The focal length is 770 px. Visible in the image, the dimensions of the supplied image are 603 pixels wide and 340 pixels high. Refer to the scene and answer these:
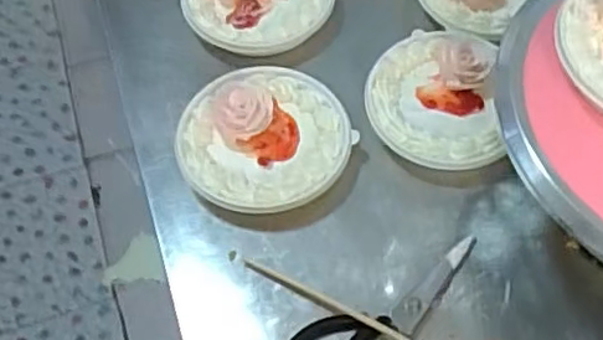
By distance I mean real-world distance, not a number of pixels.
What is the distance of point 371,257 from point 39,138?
3.712ft

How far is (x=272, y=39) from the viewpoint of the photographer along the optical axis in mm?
672

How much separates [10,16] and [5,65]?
126mm

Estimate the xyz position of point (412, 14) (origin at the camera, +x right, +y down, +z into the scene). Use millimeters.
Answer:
(102, -143, 694)

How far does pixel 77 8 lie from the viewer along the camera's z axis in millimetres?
1712

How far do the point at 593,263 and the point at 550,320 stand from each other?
0.059 meters

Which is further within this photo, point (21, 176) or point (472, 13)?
point (21, 176)

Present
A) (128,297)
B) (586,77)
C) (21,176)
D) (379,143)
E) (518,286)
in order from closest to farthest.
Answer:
(586,77), (518,286), (379,143), (128,297), (21,176)

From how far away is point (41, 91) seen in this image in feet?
5.288

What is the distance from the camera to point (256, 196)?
0.588 m

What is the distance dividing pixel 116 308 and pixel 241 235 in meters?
0.846

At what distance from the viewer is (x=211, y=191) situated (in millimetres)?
594

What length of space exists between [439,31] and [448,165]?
0.131m

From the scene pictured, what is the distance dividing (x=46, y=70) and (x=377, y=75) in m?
1.173

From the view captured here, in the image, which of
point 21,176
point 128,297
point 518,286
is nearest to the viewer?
point 518,286

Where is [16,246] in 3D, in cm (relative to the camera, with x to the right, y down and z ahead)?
(-52.3, 14.0, 144.8)

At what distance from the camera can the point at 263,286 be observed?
58.2 centimetres

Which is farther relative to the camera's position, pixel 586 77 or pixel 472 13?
pixel 472 13

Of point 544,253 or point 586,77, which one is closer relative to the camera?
point 586,77

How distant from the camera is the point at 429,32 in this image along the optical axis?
0.666m

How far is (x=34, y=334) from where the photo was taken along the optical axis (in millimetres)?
1344

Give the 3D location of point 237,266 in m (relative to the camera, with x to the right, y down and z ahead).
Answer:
(-0.048, 0.073, 0.588)

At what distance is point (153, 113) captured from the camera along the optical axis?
2.146ft
